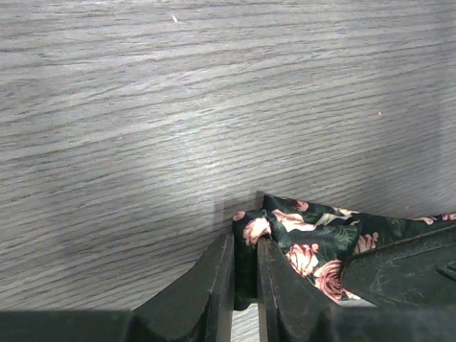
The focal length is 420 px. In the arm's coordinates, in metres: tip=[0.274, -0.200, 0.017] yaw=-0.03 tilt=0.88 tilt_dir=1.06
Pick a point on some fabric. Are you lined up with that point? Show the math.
Fabric: pixel (322, 233)
Spot straight below the gripper: (241, 245)
Gap right in the picture ≈ 0.032 m
Gap up in the picture ≈ 0.003 m
Picture right, in the arm's axes = (cos(yaw), sin(yaw)) = (cos(-0.03), sin(-0.03)) = (1.000, -0.030)
Picture up, in the arm's axes = (-sin(yaw), cos(yaw)) = (0.030, 1.000)
Move = gap right · picture right + gap up · picture up = 0.032 · (1.000, -0.030) + 0.003 · (0.030, 1.000) = (0.032, 0.002) m
Goal = tip + move = (0.274, -0.200) + (0.032, 0.002) = (0.306, -0.198) m
Length of the move = √(0.032² + 0.002²) = 0.032 m
Lined up (within 0.02 m)? 0.032 ≥ 0.02, so no
